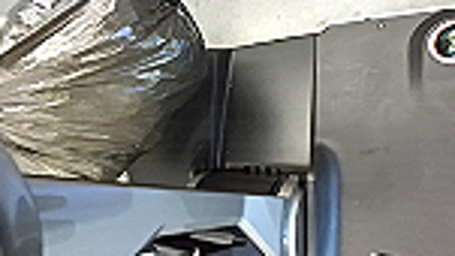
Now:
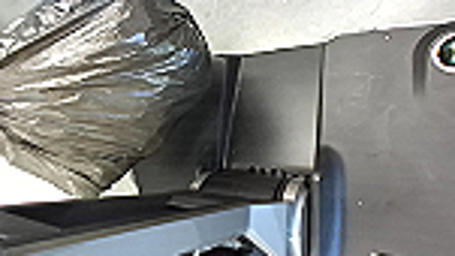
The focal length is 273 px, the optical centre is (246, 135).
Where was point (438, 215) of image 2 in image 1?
[436, 212]
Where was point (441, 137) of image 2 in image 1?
[439, 132]
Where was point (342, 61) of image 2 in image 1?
[334, 54]
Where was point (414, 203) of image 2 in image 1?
[411, 201]
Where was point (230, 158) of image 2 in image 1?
[224, 157]
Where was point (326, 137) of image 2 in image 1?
[320, 133]
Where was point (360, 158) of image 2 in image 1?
[355, 155]
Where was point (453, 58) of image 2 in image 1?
[450, 49]
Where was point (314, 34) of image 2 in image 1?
[308, 21]
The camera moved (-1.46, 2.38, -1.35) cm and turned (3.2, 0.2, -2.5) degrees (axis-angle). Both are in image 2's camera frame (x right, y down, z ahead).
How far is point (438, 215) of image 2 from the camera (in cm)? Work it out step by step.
In image 1: (436, 212)
Lens distortion: small
Corrected for the turn = (436, 212) rotated by (-3.2, -0.2, 2.5) degrees = (434, 237)
Shift in y = 237 - 215 = 22 px
Pixels from centre = 237 - 135 = 102 px
Depth = (focal length * move down - pixels from centre * move ahead) / shift = (273 * 2.38 - 102 * (-1.35)) / 22 = (649.74 - (-137.7)) / 22 = 787.44 / 22 = 35.8 cm
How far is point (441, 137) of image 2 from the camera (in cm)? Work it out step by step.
In image 1: (439, 132)
Lens distortion: small
Corrected for the turn = (439, 132) rotated by (-3.2, -0.2, 2.5) degrees = (438, 156)
Shift in y = 156 - 137 = 19 px
Pixels from centre = 156 - 135 = 21 px
Depth = (focal length * move down - pixels from centre * move ahead) / shift = (273 * 2.38 - 21 * (-1.35)) / 19 = (649.74 - (-28.35)) / 19 = 678.09 / 19 = 35.7 cm
